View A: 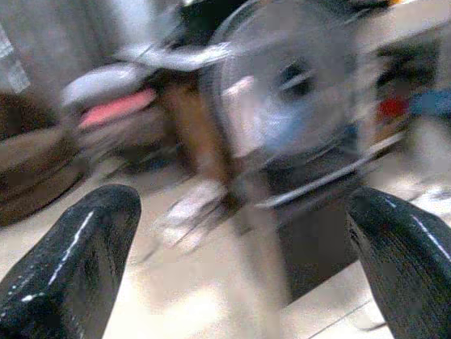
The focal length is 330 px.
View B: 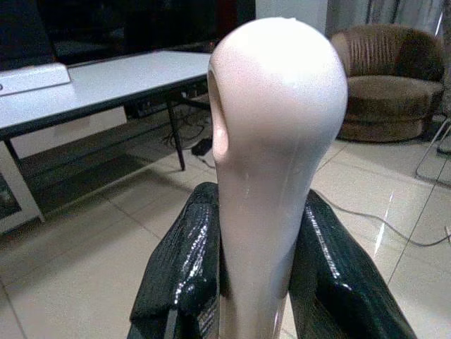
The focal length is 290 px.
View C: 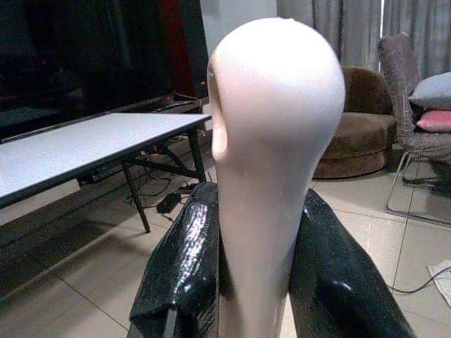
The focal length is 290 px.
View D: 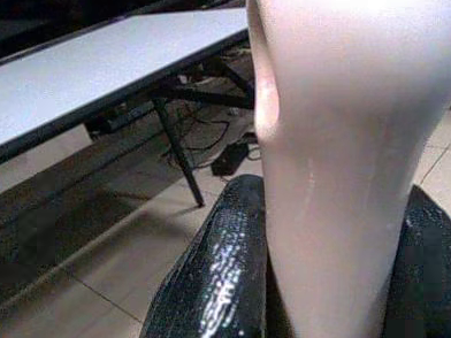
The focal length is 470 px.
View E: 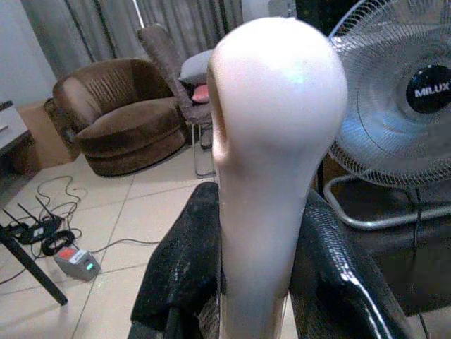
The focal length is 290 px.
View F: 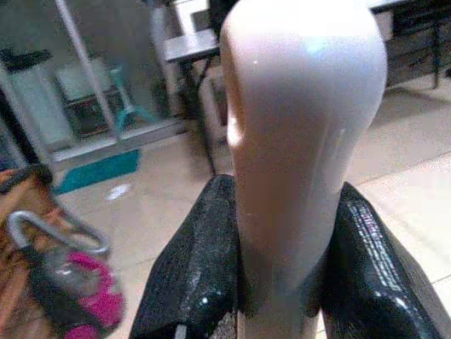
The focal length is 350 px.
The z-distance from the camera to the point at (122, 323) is 111 cm.
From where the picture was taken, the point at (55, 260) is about 106 cm away.
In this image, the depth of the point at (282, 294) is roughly 7 cm.
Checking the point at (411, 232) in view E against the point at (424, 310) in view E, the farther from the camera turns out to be the point at (424, 310) in view E.
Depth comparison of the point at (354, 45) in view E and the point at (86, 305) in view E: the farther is the point at (86, 305) in view E.
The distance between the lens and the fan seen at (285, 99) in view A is 92 cm.
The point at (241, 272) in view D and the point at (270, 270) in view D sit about 1 cm from each other.
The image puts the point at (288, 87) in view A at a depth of 90 cm.
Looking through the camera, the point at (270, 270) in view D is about 7 cm away.
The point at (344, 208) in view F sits 7 cm from the camera.
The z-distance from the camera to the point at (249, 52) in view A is 91 cm.
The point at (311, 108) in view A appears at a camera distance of 94 cm.
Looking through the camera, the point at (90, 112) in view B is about 77 cm away.
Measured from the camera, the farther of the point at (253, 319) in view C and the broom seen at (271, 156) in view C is the point at (253, 319) in view C.
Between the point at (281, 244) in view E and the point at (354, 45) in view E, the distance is 72 cm.
